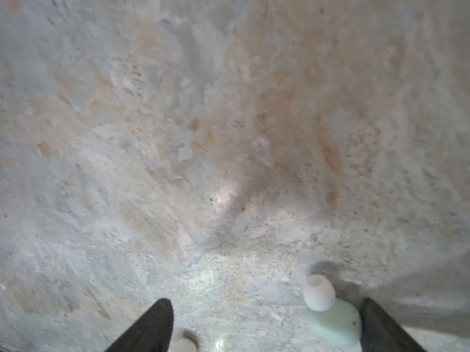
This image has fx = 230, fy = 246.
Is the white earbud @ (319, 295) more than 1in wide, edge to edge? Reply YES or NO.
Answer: NO.
